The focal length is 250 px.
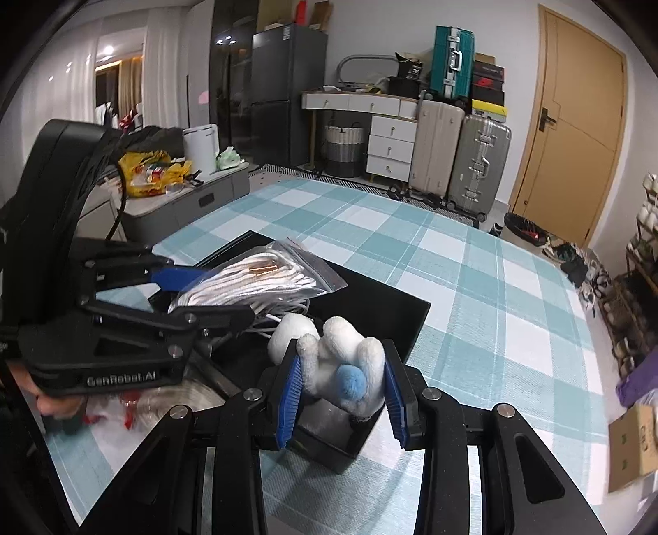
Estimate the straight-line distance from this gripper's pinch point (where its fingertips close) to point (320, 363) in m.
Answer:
0.023

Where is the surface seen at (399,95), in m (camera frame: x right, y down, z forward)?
(0.419, -1.354, 1.398)

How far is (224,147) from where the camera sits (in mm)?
2499

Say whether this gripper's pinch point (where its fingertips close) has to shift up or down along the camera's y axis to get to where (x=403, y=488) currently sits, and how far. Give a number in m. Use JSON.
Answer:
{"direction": "down", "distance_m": 0.106}

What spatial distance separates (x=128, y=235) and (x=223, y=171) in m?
0.480

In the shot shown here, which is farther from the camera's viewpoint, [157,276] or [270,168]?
[270,168]

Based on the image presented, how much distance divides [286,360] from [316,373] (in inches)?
0.64

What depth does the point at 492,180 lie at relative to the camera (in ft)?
4.481

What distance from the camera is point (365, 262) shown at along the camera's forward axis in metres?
0.327

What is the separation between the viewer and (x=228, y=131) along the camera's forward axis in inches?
91.01

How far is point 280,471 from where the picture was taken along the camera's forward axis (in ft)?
0.448

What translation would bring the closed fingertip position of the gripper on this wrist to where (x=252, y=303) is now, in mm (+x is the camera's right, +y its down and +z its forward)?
(-59, -24, 28)

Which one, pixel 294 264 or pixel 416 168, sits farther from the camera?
pixel 416 168

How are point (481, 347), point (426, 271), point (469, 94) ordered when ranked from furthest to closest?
point (469, 94), point (426, 271), point (481, 347)

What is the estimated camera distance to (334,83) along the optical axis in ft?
5.945

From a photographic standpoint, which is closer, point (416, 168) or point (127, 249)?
point (127, 249)

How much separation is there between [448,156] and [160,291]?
1.788m

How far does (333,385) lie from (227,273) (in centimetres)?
11.4

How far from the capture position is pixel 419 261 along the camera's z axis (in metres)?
0.342

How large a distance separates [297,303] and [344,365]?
0.256 ft

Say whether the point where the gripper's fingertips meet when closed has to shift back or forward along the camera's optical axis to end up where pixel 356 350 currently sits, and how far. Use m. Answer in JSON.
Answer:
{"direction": "back", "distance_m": 0.025}

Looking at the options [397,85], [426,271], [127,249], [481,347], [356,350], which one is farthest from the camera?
[397,85]

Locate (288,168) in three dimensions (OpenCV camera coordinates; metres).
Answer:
(-0.477, -1.048, 2.059)

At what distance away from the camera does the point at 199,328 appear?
11.9 centimetres

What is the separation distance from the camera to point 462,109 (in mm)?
1252

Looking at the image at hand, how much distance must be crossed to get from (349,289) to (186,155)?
105.7 cm

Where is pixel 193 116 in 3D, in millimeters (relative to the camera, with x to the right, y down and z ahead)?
(-1889, -2150, 2271)
